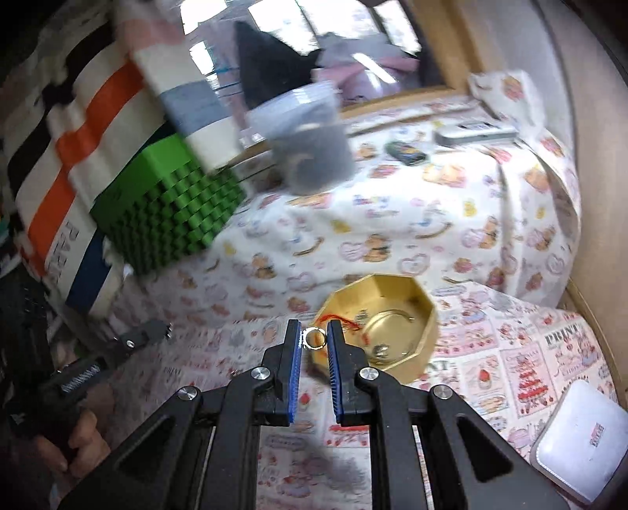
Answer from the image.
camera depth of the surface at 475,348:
18 cm
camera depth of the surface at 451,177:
18 cm
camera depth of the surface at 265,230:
25 cm
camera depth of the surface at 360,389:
7 cm
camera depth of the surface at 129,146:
27 cm
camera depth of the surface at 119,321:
47 cm
